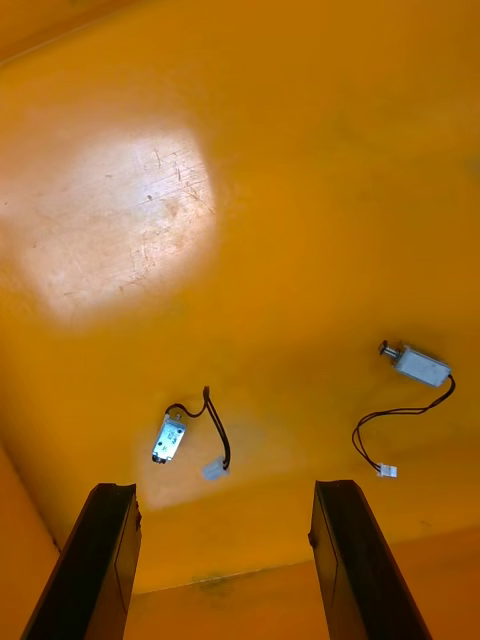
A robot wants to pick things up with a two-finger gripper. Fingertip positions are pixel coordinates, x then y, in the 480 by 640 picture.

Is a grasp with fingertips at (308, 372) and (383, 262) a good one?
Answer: No

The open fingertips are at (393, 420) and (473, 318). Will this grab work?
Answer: Yes

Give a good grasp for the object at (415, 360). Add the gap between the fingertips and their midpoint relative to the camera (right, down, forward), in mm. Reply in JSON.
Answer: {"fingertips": [[388, 390], [429, 324]], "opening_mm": 34, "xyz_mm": [78, 21, 171]}

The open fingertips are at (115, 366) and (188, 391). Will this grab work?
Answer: No

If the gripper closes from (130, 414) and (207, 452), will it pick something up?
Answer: Yes

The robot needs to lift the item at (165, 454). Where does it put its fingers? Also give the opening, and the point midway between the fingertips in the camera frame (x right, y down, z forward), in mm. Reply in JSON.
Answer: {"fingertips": [[139, 419], [204, 441]], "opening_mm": 33, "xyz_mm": [-28, 58, 188]}

